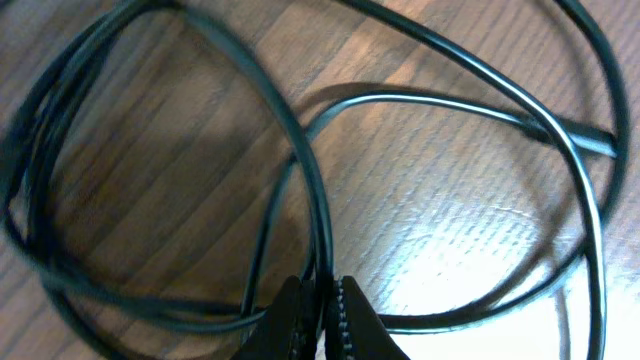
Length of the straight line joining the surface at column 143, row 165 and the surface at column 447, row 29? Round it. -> 0.12 m
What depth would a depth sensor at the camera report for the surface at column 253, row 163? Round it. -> 0.12 m
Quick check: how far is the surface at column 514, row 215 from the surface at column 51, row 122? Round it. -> 0.17 m
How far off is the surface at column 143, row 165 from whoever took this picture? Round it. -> 0.12 m
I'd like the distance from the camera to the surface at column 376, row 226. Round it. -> 0.12 m
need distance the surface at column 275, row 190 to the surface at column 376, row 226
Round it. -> 0.04 m
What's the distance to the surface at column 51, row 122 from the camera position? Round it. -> 0.12 m
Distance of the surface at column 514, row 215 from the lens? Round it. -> 0.12 m
